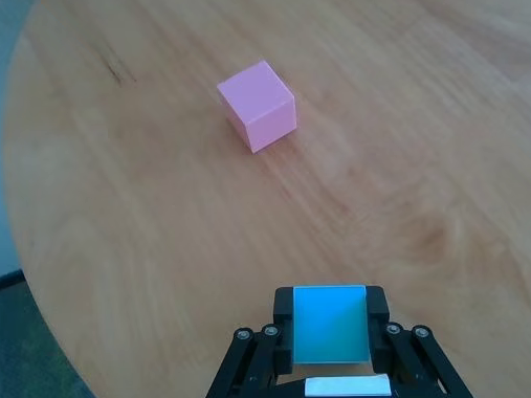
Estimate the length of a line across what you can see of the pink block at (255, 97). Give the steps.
True size ≈ 4.0 cm
Endpoints: (240, 72), (279, 137)
Size in pixels = √((279 - 240)² + (137 - 72)²) = 76 px
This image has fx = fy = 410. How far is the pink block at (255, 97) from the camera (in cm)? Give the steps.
Depth = focal length × true size / size in pixels = 410 × 4.0 / 76 = 21.6 cm
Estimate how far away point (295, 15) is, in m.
0.276
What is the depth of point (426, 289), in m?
0.200
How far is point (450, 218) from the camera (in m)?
0.214
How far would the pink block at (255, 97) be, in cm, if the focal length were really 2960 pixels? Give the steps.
Depth = focal length × true size / size in pixels = 2960 × 4.0 / 76 = 155.8 cm
